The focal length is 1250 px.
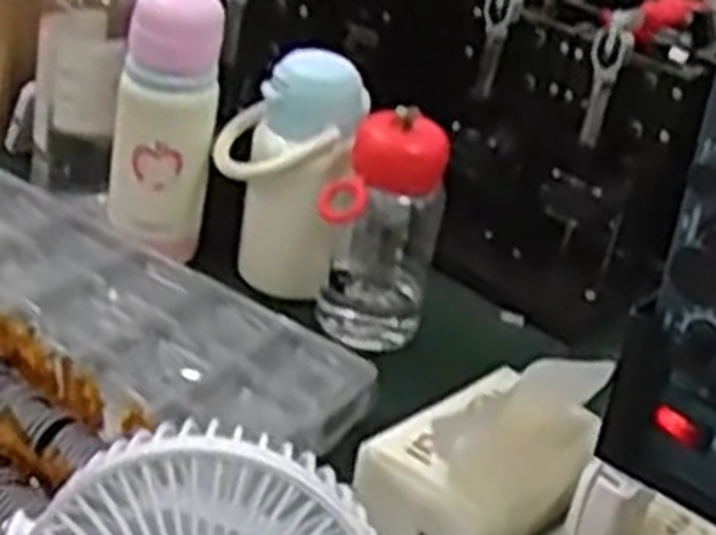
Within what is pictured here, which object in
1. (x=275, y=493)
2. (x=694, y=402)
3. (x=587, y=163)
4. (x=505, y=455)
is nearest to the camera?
(x=275, y=493)

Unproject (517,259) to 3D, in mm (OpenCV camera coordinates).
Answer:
(130, -7, 1037)

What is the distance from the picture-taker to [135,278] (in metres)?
0.94

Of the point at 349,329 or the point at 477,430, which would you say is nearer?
the point at 477,430

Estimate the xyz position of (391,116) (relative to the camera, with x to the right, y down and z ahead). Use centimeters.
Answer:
(2.3, -10.7, 88.3)

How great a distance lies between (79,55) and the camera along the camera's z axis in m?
1.00

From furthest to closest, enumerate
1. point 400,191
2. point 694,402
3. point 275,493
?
point 400,191, point 694,402, point 275,493

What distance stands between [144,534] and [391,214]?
42.4 cm

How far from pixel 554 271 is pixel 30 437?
50.7 centimetres

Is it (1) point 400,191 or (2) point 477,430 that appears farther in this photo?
(1) point 400,191

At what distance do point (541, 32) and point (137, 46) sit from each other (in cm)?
32.7

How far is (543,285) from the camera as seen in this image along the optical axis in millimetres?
1031

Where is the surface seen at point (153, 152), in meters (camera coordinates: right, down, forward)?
(-0.152, -0.085, 0.921)

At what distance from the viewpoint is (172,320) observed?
2.892ft

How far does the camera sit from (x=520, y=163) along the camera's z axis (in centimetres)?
104.9

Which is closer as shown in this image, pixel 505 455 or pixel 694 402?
pixel 694 402

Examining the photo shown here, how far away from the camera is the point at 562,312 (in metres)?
1.03

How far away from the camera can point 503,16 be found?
39.06 inches

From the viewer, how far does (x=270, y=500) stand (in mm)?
474

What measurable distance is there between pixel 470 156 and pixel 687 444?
486 millimetres

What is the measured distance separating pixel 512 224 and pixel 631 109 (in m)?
0.15

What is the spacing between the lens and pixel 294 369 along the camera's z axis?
2.802 feet

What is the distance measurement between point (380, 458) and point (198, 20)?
0.37m
